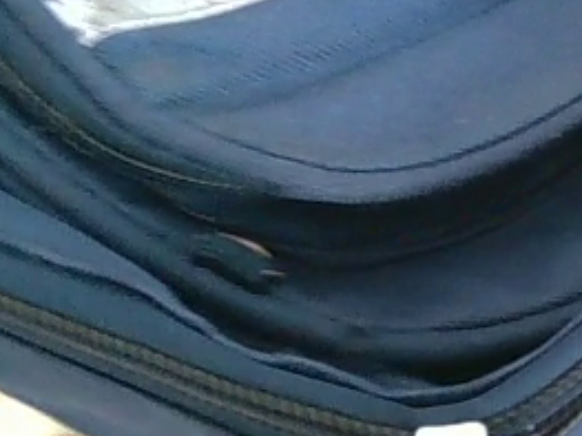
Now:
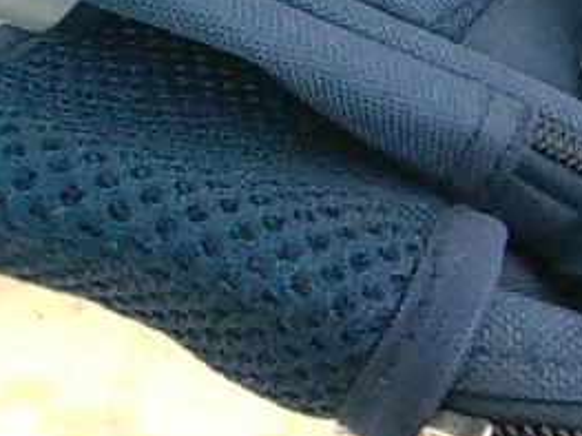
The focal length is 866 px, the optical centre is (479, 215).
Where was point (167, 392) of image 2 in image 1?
out of view
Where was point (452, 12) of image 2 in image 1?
out of view
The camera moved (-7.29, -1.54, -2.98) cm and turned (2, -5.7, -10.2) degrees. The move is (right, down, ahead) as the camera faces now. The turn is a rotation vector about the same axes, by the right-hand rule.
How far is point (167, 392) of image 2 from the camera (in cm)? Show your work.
Match in image 1: out of view, so can't triangulate
Depth: about 23.4 cm
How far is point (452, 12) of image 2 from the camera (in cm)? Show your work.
Match in image 1: out of view, so can't triangulate
Depth: about 14.6 cm
